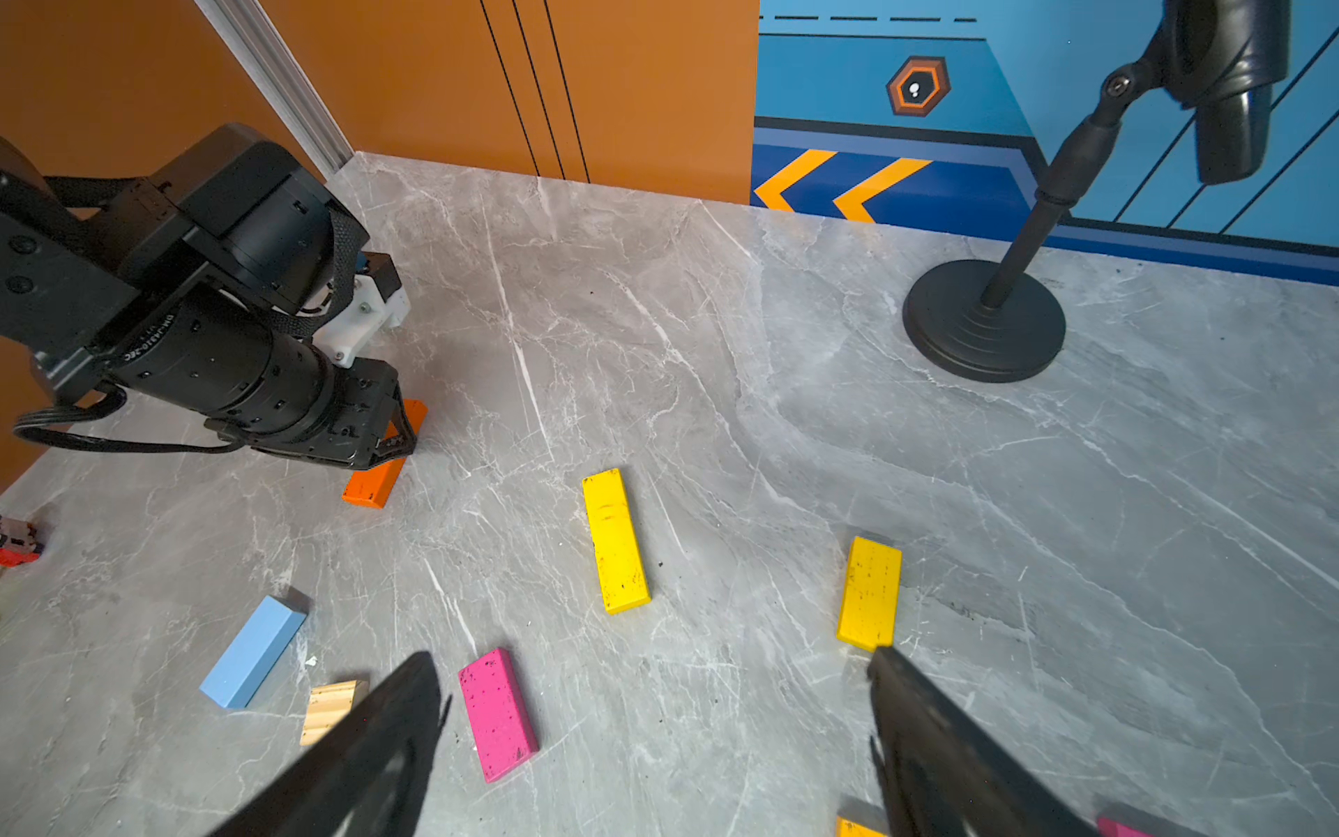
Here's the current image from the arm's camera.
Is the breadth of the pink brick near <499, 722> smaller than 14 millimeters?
no

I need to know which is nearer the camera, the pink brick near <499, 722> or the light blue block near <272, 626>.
The pink brick, I think.

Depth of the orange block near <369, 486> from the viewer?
I'd say 370 millimeters.

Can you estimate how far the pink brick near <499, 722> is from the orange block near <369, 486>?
About 200 millimeters.

